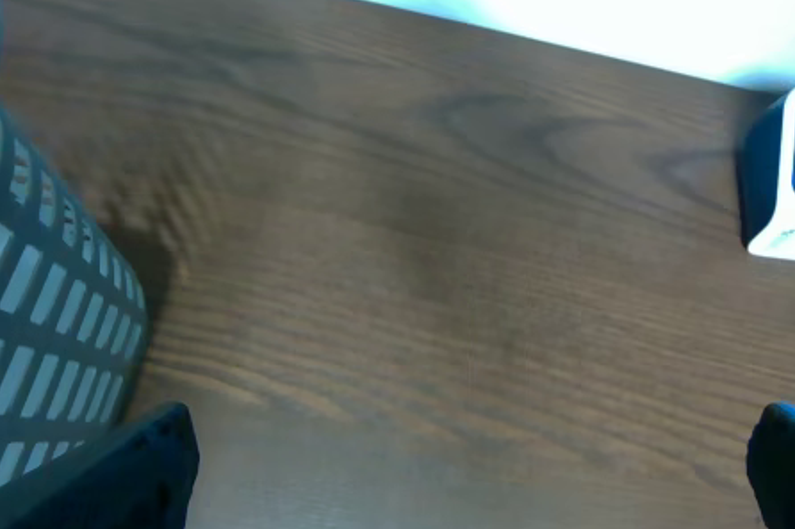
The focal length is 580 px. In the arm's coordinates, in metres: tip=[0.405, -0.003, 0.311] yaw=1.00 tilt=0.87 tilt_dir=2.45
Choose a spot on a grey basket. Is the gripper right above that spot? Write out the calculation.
Grey basket: at (22, 301)
Where the gripper would land: (394, 465)
Offset right in the image ≈ -0.156 m
Offset up in the image ≈ 0.053 m
Image right, in the arm's axes = (cos(yaw), sin(yaw)) = (cos(1.00), sin(1.00)) = (0.540, 0.841)
Image up, in the arm's axes = (-sin(yaw), cos(yaw)) = (-0.841, 0.540)
Move = offset right · image right + offset up · image up = -0.156 · (0.540, 0.841) + 0.053 · (-0.841, 0.540) = (-0.129, -0.103) m
New position = tip + move = (0.405, -0.003) + (-0.129, -0.103) = (0.276, -0.106) m
Distance to move = √((-0.129)² + (-0.103)²) = 0.165 m
Lined up (within 0.02 m)? 0.165 ≥ 0.02, so no
